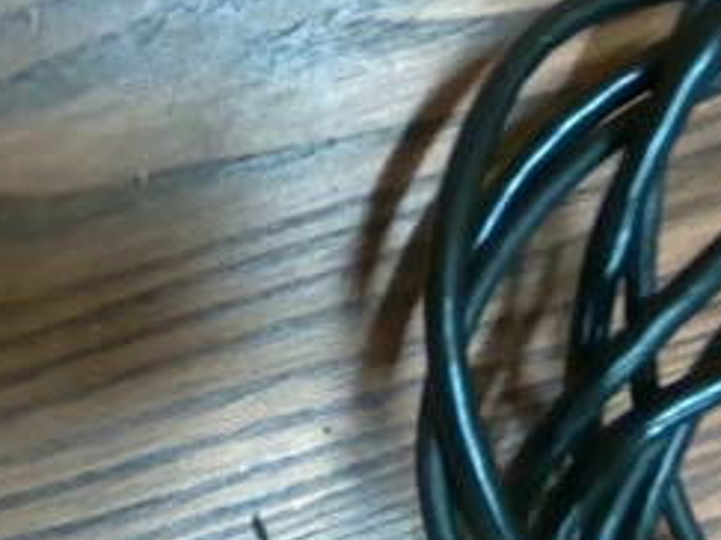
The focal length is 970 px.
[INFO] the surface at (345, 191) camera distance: 13.2 cm
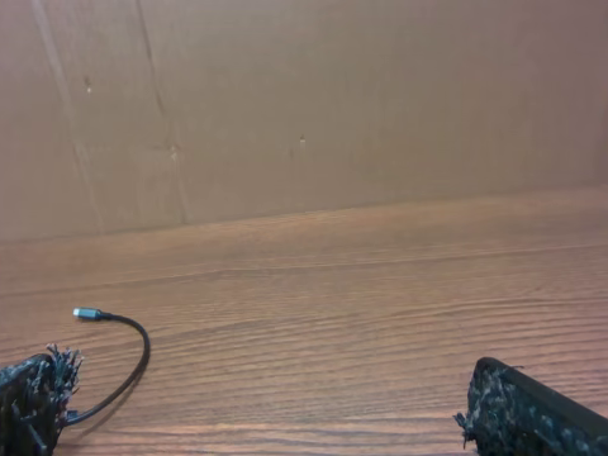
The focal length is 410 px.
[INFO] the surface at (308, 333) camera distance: 38.4 cm
